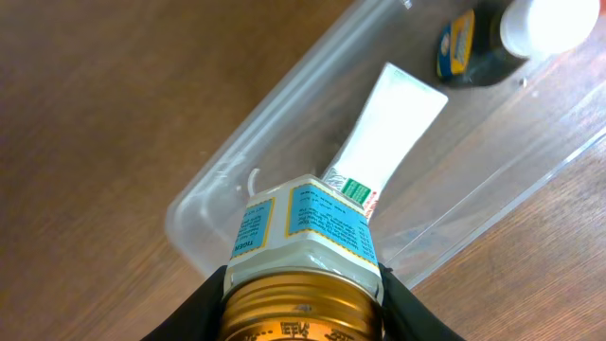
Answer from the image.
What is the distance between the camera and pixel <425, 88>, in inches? 8.3 inches
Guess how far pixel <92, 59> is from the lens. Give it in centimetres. 27.4 centimetres
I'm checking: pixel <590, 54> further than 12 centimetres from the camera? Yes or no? yes
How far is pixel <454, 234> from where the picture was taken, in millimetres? 270 millimetres
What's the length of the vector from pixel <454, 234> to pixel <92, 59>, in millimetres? 359 millimetres
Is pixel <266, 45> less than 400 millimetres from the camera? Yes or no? yes
